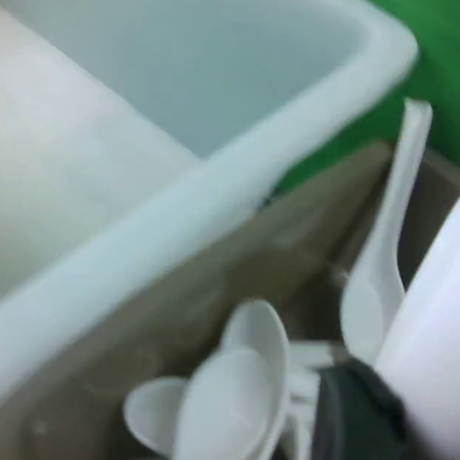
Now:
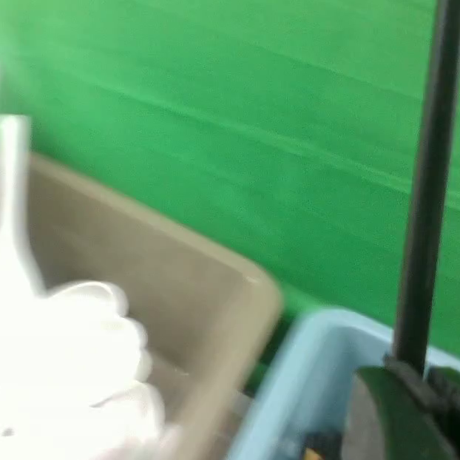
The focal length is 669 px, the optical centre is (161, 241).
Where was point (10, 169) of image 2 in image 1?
[407, 183]
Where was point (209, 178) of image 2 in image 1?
out of view
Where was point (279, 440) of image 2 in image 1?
out of view
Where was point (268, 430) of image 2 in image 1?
out of view
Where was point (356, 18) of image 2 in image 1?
out of view
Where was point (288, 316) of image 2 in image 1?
out of view
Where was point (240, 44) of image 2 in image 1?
out of view
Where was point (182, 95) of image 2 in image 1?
out of view
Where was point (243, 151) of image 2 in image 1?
out of view
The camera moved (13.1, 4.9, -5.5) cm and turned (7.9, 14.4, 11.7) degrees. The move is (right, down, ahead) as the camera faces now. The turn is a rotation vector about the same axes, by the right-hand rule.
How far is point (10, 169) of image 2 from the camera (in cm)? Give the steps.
Same point in image 1: (407, 183)
Lens distortion: small
Without the rotation = (407, 183) rotated by (-7.9, -14.4, -11.7) degrees = (222, 247)
Disparity in x = 222 - 10 = 212 px
Pixels from centre = 222 - 161 = 61 px
Depth = (focal length * move right - pixels from centre * move ahead) / disparity = (669 * 13.1 - 61 * (-5.5)) / 212 = (8763.9 - (-335.5)) / 212 = 9099.4 / 212 = 42.9 cm
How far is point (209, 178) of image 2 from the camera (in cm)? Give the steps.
Same point in image 1: out of view, so can't triangulate
Estimated depth ≈ 41.3 cm
